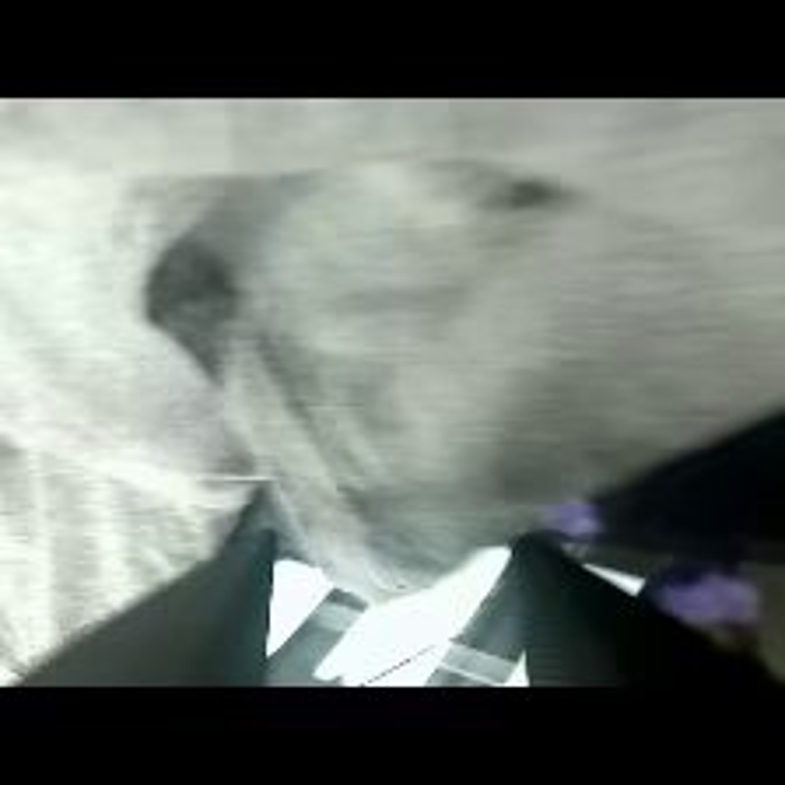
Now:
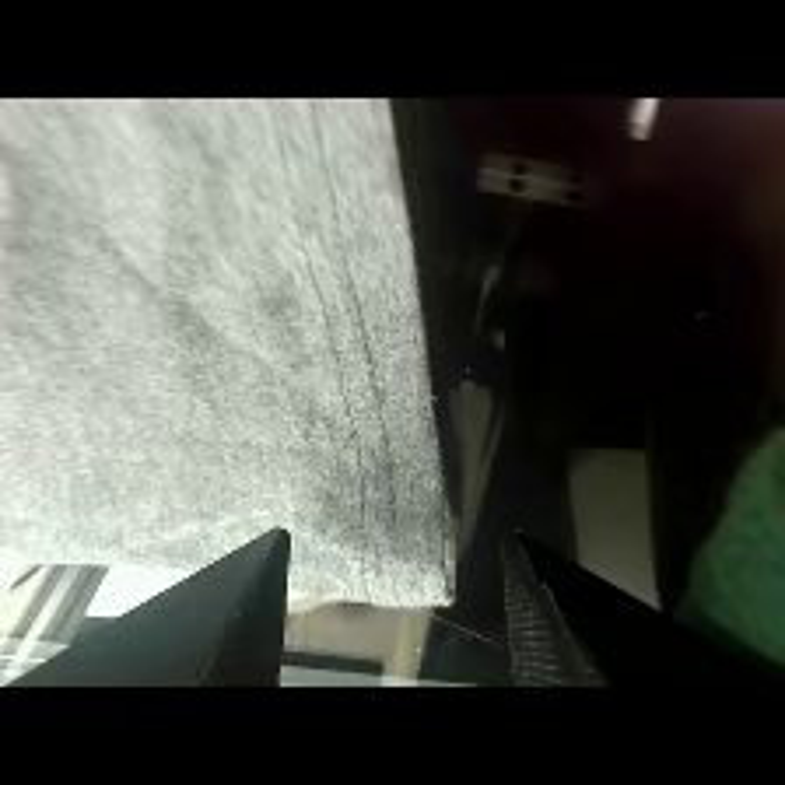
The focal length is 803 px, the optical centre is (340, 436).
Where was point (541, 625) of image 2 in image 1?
on the gripper
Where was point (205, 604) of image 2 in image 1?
on the gripper
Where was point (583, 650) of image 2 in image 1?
on the gripper
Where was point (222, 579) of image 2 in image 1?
on the gripper
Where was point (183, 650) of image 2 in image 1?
on the gripper
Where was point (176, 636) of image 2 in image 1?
on the gripper
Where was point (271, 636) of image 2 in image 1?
on the gripper
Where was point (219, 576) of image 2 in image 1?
on the gripper
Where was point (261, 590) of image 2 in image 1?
on the gripper
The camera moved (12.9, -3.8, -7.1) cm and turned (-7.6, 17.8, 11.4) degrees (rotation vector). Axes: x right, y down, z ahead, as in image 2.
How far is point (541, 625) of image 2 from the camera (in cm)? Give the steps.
Same point in image 1: it moves with the camera, so can't triangulate
Estimated depth ≈ 14.4 cm
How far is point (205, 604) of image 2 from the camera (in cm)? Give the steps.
Same point in image 1: it moves with the camera, so can't triangulate
Estimated depth ≈ 12.4 cm
